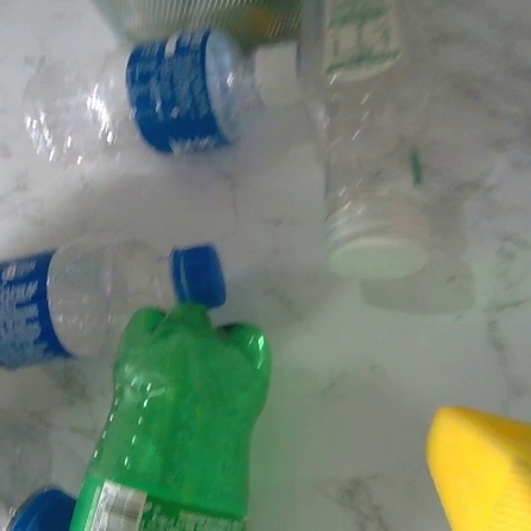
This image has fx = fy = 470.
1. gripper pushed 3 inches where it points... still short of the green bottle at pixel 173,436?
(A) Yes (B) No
(B) No
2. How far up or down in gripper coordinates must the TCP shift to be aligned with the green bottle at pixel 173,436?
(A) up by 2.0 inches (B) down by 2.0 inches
(B) down by 2.0 inches
